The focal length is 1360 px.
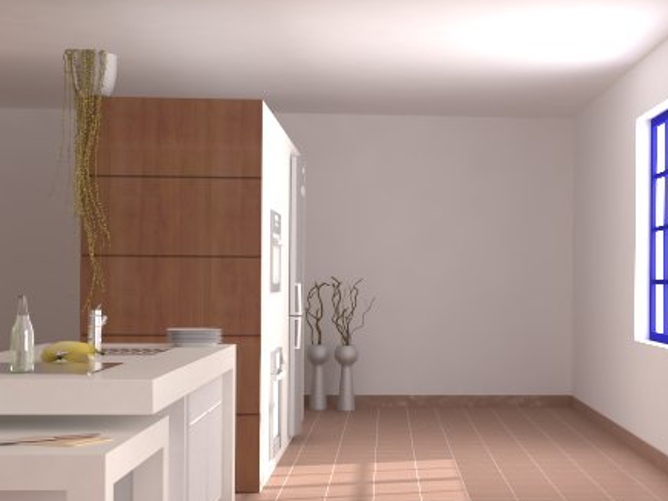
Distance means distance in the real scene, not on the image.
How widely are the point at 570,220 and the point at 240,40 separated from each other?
4393 mm

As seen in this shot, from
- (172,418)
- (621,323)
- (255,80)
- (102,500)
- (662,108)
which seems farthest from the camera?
(255,80)

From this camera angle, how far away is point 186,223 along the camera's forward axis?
7038 millimetres

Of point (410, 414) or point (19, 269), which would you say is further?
point (19, 269)

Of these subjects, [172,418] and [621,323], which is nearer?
[172,418]

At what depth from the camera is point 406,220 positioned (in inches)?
461

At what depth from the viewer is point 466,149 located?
38.4ft

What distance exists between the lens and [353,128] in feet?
38.5

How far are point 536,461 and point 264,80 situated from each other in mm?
3491

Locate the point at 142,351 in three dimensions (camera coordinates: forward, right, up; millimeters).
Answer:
(5621, -766, -408)

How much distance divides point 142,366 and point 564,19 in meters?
3.65

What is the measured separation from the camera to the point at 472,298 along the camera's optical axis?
1167 cm

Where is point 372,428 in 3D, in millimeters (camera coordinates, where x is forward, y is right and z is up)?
(10006, 283, -1302)

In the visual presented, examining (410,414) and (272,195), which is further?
(410,414)

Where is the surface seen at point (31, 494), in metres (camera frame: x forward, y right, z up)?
(4.00, -0.85, -0.70)

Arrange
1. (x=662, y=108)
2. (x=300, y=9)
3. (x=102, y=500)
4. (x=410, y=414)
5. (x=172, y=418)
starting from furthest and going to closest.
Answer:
(x=410, y=414) → (x=662, y=108) → (x=300, y=9) → (x=172, y=418) → (x=102, y=500)

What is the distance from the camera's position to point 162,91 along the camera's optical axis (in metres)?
10.6

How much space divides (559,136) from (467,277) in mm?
1462

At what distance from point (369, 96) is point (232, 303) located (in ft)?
12.8

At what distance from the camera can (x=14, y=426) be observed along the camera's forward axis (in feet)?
13.8

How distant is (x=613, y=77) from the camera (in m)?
9.28

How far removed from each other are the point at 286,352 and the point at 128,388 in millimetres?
4830

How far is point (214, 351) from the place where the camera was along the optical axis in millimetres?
5551
